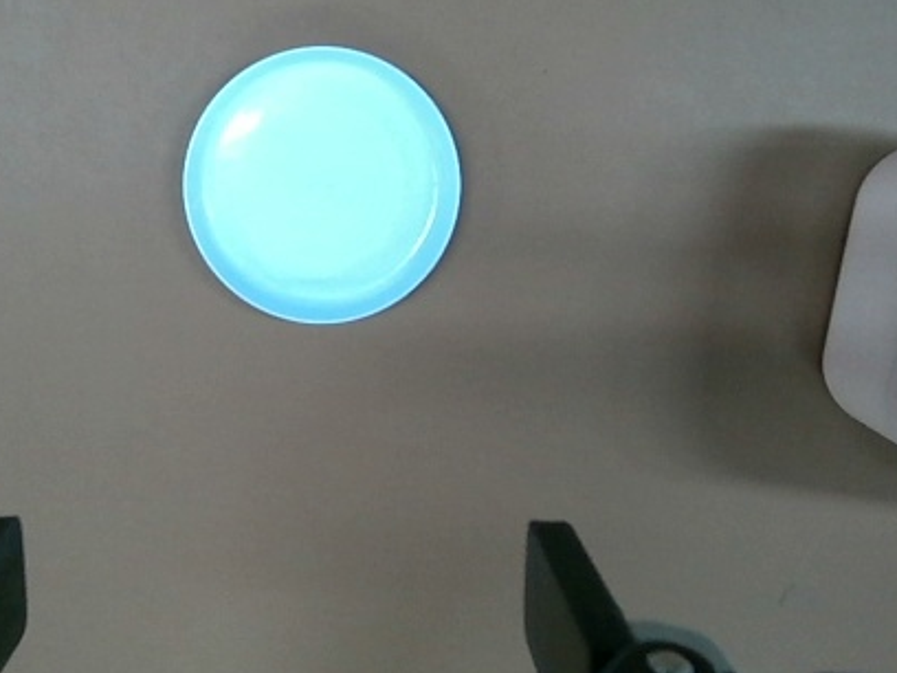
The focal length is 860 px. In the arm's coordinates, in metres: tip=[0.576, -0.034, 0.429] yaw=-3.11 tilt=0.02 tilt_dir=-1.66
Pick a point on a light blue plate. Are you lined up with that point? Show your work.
Light blue plate: pixel (324, 181)
Where the gripper would land: (313, 292)
Offset right in the image ≈ 0.009 m
Offset up in the image ≈ 0.078 m
Image right, in the arm's axes = (cos(yaw), sin(yaw)) = (cos(-3.11), sin(-3.11)) = (-1.000, -0.032)
Image up, in the arm's axes = (-sin(yaw), cos(yaw)) = (0.032, -1.000)
Move = offset right × image right + offset up × image up = 0.009 × (-1.000, -0.032) + 0.078 × (0.032, -1.000) = (-0.007, -0.078) m
Goal = tip + move = (0.576, -0.034) + (-0.007, -0.078) = (0.569, -0.112) m
Length of the move = √((-0.007)² + (-0.078)²) = 0.078 m
Lined up (within 0.02 m)? 0.078 ≥ 0.02, so no
